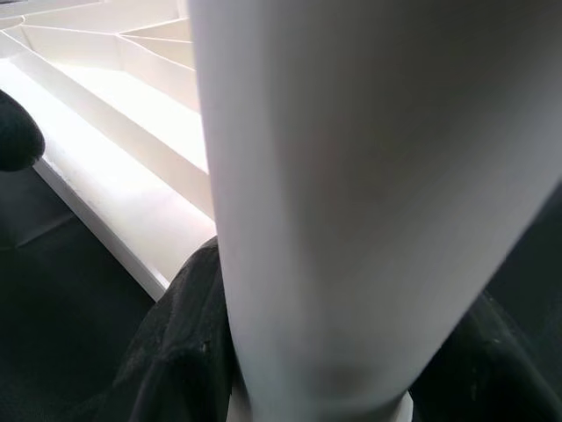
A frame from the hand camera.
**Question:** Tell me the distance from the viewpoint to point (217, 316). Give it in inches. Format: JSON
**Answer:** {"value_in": 2.3}

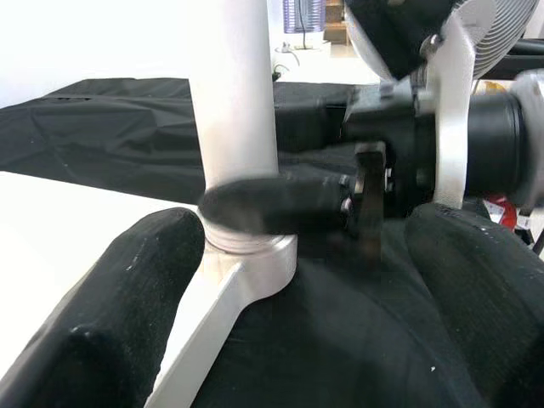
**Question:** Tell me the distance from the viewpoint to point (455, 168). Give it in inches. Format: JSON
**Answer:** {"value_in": 4.7}

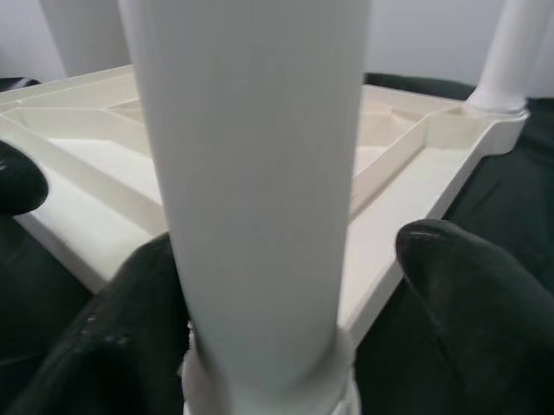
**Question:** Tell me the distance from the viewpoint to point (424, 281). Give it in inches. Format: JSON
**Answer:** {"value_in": 3.2}

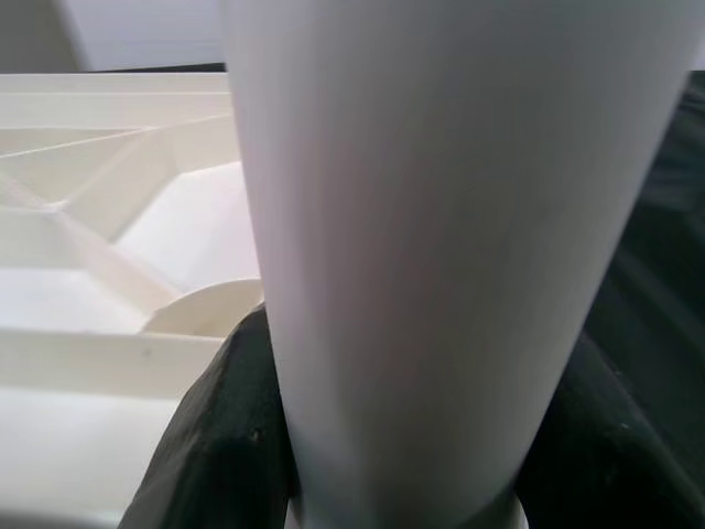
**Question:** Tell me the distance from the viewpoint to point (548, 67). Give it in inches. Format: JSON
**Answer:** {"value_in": 1.6}

